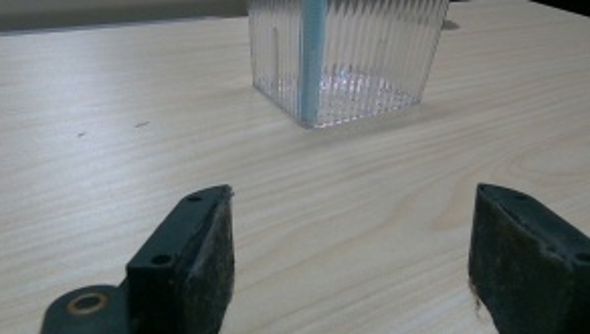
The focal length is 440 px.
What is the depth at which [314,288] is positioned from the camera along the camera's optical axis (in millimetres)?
166

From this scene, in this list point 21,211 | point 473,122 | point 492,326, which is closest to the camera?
point 492,326

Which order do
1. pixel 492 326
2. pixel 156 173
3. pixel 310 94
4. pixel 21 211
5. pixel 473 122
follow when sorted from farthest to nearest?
pixel 473 122, pixel 310 94, pixel 156 173, pixel 21 211, pixel 492 326

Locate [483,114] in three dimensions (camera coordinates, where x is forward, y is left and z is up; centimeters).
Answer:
(30.6, -13.5, 3.7)

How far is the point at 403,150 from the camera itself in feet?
0.842

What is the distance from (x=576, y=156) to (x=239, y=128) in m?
0.210

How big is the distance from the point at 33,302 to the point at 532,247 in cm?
15.8

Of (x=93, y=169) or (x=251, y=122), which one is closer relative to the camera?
(x=93, y=169)

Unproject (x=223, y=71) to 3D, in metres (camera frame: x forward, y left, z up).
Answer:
(0.346, 0.055, 0.073)

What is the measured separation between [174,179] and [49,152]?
0.070 meters

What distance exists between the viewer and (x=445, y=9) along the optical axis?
0.275 meters

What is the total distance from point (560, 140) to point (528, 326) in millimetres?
248

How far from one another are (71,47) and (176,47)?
8.3 centimetres

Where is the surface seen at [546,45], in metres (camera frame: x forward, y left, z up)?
(0.463, -0.272, 0.131)

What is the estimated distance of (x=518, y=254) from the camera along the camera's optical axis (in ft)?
0.258

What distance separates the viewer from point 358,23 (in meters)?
0.246

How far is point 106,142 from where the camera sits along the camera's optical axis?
246 mm

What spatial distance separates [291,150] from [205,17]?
1660 millimetres

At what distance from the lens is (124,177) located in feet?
0.720

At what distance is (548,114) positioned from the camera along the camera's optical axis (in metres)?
0.313

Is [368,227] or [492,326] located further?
[368,227]

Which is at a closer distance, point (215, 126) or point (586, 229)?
point (586, 229)

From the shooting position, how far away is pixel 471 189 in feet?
0.749
